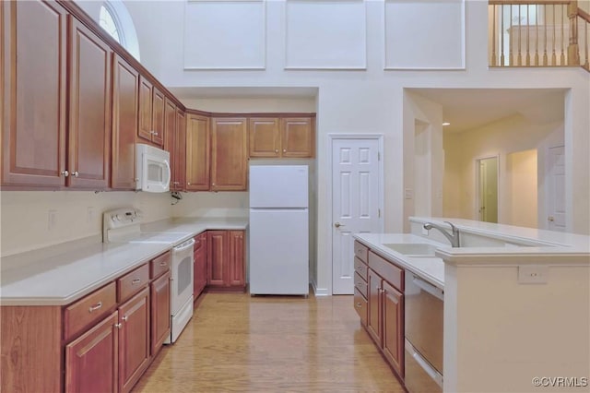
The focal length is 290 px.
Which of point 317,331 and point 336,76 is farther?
point 336,76

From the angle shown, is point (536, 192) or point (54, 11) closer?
point (54, 11)

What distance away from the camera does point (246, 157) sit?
4062 millimetres

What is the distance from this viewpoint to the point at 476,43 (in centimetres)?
383

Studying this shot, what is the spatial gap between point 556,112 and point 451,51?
2.05 meters

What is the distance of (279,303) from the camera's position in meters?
3.53

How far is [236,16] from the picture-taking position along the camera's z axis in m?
3.83

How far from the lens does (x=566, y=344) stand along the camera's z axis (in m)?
1.17

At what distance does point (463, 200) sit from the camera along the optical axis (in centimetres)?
670

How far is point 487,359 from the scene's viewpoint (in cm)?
117

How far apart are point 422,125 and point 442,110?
2.51 feet

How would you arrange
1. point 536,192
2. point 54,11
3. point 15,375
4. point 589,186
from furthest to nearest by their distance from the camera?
point 536,192, point 589,186, point 54,11, point 15,375

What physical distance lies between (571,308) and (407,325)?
83 centimetres

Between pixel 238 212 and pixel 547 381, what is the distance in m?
3.76

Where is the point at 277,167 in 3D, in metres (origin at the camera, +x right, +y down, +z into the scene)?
(-0.22, -0.37, 3.69)

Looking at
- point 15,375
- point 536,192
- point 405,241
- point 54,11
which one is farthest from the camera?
point 536,192

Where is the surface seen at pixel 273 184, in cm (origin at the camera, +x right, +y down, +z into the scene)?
(-28, -15, 369)

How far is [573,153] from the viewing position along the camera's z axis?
377 cm

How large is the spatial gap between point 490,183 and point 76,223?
7.08 meters

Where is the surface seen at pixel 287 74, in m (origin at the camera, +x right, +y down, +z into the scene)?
(-0.10, -1.63, 3.84)

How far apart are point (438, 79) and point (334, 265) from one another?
284 cm

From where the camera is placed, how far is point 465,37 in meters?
3.84

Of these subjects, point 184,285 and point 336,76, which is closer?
point 184,285
